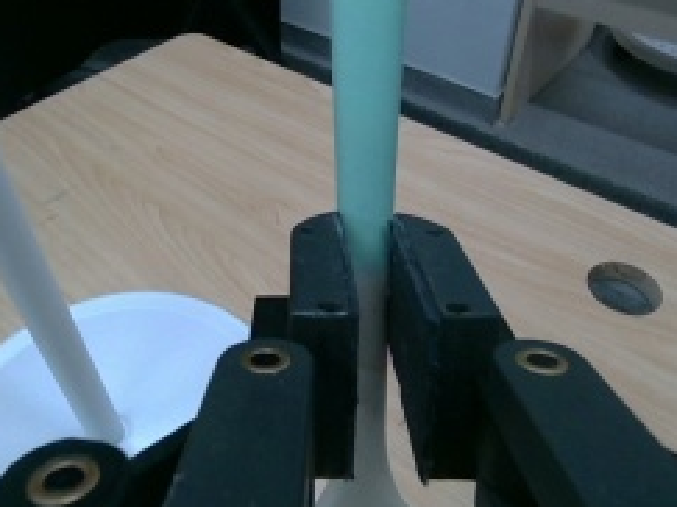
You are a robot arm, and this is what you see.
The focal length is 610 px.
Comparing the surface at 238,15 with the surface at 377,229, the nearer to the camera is the surface at 377,229.
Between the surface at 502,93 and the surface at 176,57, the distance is 1106 mm.
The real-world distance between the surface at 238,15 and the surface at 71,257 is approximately 1261 mm.
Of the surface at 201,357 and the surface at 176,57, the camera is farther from the surface at 176,57.
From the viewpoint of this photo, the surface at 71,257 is 449 mm away.
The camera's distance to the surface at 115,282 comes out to 431 mm.
